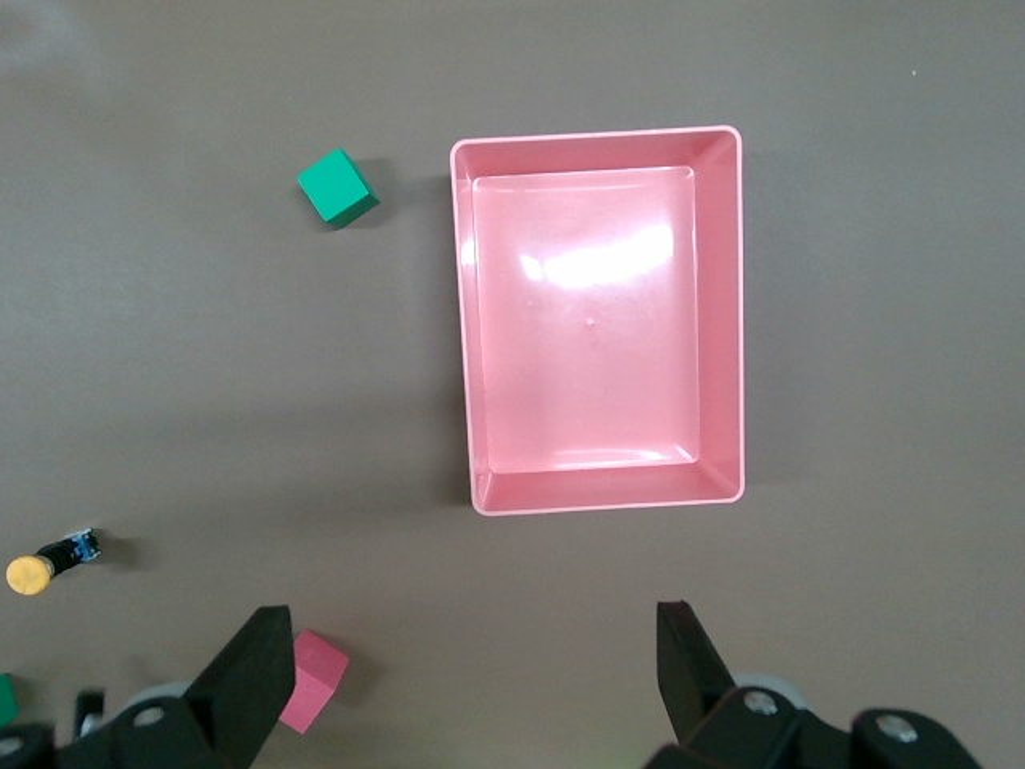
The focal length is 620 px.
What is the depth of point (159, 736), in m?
0.098
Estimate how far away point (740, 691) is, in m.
0.110
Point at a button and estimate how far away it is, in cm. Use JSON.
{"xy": [48, 561], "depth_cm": 58.2}
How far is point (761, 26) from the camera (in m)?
0.587
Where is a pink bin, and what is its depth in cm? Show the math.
Location: (604, 141)
Edge pixels: (594, 133), (614, 509)
Span in the image = sqrt((614 - 594)^2 + (509 - 133)^2) = 377 px
Physical span: about 32.6 cm
Depth = focal length * physical span / span in the image = 620 * 32.6 / 377 = 53.6 cm
